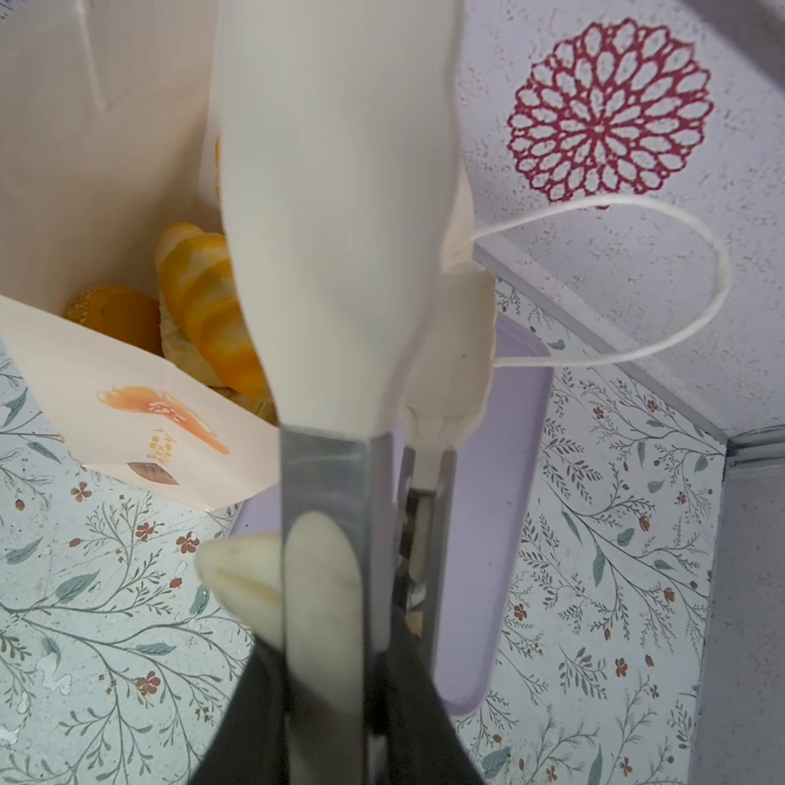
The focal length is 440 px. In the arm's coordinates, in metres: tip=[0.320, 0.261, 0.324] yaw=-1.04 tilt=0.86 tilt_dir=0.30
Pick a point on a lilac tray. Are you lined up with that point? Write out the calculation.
Lilac tray: at (496, 464)
Going straight down, the gripper lands at: (332, 633)
Error right in the image ≈ 0.265 m
Error up in the image ≈ 0.101 m
Image right, in the arm's axes = (cos(yaw), sin(yaw)) = (cos(-1.04), sin(-1.04)) = (0.506, -0.862)
Image up, in the arm's axes = (-sin(yaw), cos(yaw)) = (0.862, 0.506)
Move = error right × image right + error up × image up = 0.265 × (0.506, -0.862) + 0.101 × (0.862, 0.506) = (0.221, -0.177) m
New position = tip + move = (0.320, 0.261) + (0.221, -0.177) = (0.541, 0.084) m
Distance to move = √(0.221² + (-0.177)²) = 0.283 m
Lined up (within 0.02 m)? 0.283 ≥ 0.02, so no
